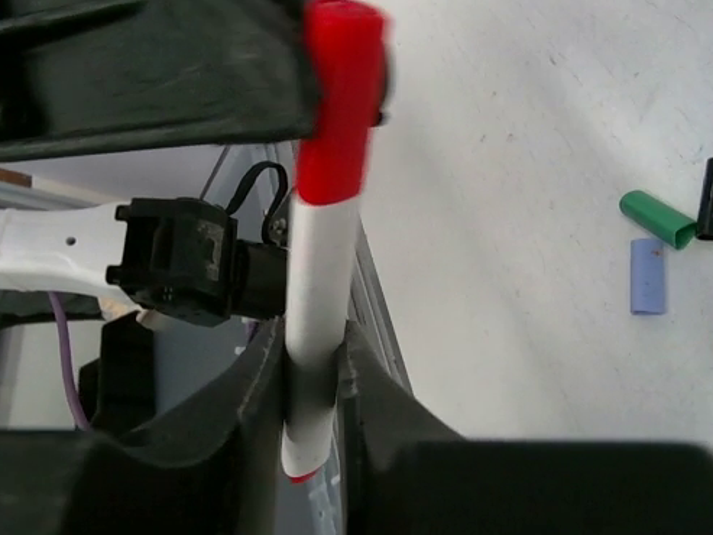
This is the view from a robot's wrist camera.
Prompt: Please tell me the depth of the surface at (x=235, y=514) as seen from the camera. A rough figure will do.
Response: 7 centimeters

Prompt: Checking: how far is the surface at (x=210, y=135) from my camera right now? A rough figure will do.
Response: 9 centimeters

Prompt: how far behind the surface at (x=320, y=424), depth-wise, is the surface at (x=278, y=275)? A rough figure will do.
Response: 31 centimeters

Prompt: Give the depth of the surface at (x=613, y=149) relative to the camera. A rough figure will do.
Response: 26 centimeters

